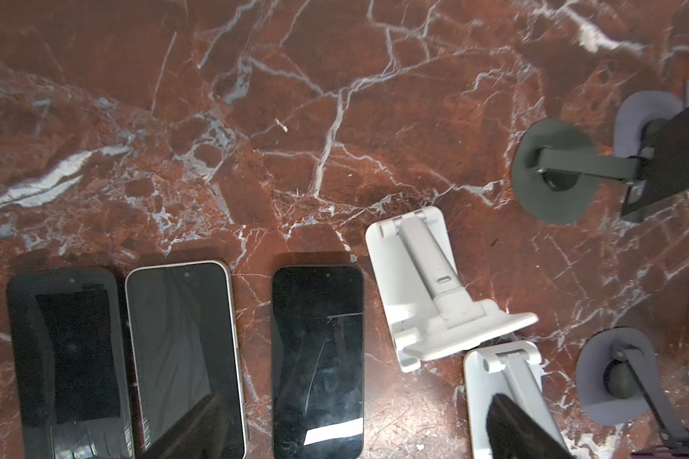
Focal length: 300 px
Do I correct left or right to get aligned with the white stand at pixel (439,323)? Right.
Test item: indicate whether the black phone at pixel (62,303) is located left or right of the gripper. Left.
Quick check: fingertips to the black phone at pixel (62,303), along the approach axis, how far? Roughly 0.104 m.
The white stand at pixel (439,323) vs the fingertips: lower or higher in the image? Higher.
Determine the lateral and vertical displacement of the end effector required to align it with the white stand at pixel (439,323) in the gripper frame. Right by 0.046 m, then down by 0.024 m.
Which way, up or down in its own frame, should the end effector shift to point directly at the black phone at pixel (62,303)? Down.
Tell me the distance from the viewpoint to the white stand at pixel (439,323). Roughly 0.164 m.
